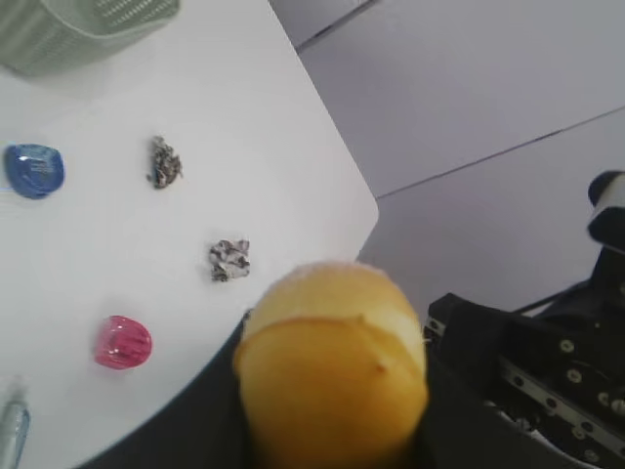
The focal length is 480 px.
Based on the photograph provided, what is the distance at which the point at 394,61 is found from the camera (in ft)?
3.09

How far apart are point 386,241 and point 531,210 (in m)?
0.33

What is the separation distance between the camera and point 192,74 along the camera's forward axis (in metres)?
0.54

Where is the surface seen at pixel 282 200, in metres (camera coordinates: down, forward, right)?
(-0.023, 0.608, -0.039)

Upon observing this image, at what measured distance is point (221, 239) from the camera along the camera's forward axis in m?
0.50

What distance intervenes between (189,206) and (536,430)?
0.37 metres

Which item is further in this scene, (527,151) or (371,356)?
(527,151)

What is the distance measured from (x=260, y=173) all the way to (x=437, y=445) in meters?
0.54

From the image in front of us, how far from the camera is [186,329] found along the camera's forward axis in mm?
435

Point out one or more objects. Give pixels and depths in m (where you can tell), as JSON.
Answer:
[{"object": "paper scraps", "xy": [230, 260], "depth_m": 0.490}, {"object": "bread", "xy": [332, 362]}, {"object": "green basket", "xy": [78, 24]}]

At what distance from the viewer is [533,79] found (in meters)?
0.87

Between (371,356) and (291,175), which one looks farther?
(291,175)

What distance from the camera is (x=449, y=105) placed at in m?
0.95

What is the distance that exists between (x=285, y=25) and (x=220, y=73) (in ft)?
1.52

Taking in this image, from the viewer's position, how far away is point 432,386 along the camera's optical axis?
84 mm

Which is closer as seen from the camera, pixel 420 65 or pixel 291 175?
pixel 291 175

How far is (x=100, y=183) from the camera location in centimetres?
41.0

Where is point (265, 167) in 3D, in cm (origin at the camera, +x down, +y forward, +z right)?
(-6.4, 59.8, -6.1)
